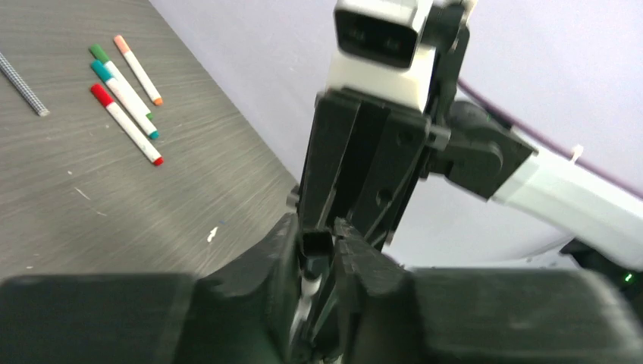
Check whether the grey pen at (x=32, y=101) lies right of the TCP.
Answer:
no
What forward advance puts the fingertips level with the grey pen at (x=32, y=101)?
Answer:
about 0.191 m
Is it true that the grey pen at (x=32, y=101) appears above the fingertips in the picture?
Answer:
yes
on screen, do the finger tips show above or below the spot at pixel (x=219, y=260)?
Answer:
above
